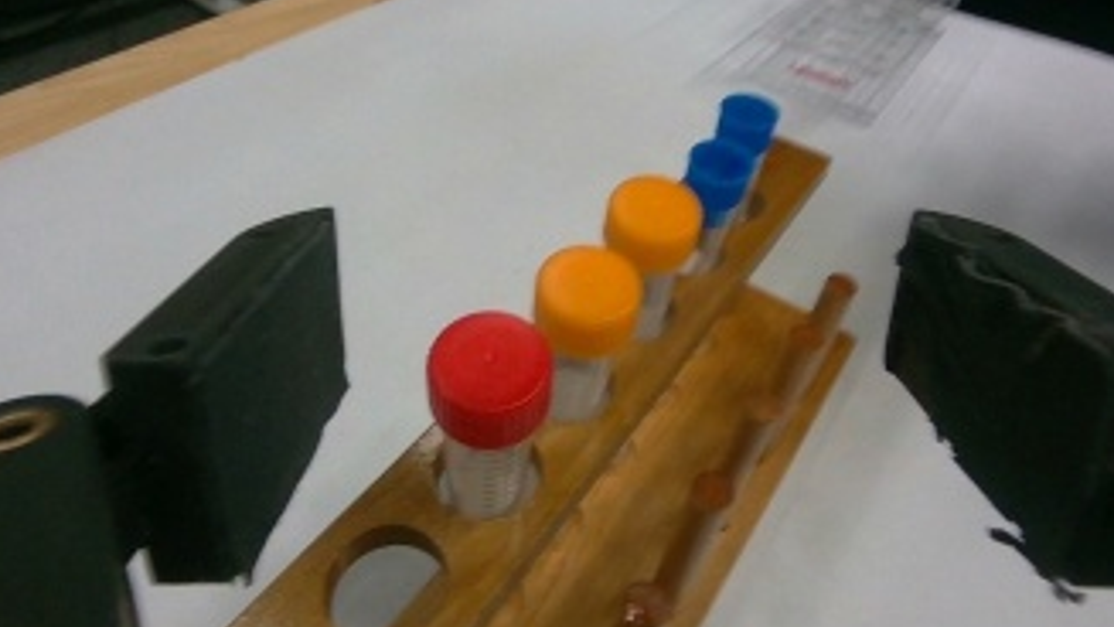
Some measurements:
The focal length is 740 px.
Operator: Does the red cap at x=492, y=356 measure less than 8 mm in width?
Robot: No.
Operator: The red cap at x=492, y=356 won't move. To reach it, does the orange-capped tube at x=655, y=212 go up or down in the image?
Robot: Down.
